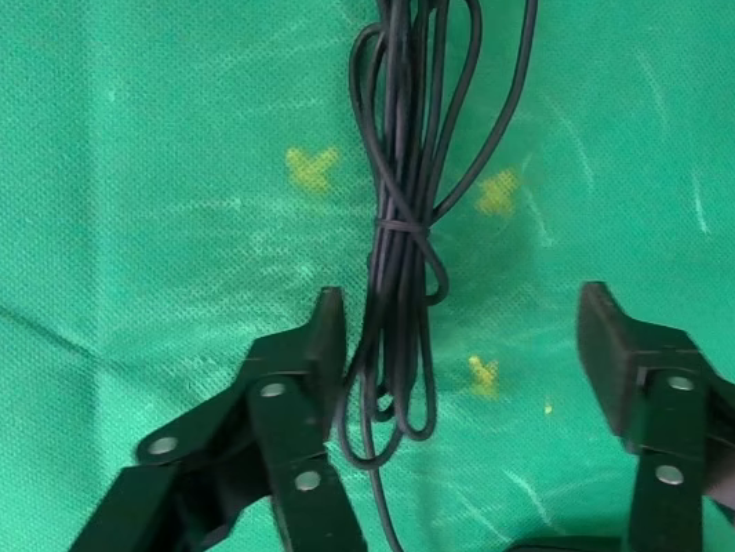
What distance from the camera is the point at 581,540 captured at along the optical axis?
0.205 metres

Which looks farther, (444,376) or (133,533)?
(444,376)

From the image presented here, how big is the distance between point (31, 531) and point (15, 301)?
70mm

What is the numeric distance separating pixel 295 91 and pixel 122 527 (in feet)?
0.393

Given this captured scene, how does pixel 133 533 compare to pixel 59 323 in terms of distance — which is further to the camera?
pixel 59 323

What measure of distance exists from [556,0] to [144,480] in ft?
0.530

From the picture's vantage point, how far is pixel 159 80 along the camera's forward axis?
0.542 feet

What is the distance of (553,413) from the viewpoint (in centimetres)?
19.7

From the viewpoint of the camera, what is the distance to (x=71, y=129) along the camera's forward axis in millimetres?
165

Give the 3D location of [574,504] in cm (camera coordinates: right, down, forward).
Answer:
(7.3, 8.1, 20.4)

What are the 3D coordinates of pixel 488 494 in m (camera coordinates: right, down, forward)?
(0.042, 0.075, 0.200)

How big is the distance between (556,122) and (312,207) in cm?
7.7

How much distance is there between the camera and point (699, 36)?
0.178 metres

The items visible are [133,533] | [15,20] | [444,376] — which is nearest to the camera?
[133,533]

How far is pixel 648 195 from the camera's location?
0.186m

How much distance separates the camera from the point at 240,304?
179mm

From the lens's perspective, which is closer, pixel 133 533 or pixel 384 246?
pixel 133 533

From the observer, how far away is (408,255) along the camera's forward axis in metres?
0.173

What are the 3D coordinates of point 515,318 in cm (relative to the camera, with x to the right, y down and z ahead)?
(4.7, 1.3, 18.9)

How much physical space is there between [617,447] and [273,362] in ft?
0.457

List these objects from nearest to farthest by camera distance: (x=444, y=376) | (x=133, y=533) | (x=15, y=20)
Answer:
(x=133, y=533) < (x=15, y=20) < (x=444, y=376)

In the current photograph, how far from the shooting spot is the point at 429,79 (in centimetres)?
17.0

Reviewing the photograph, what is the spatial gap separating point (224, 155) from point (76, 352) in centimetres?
7.0
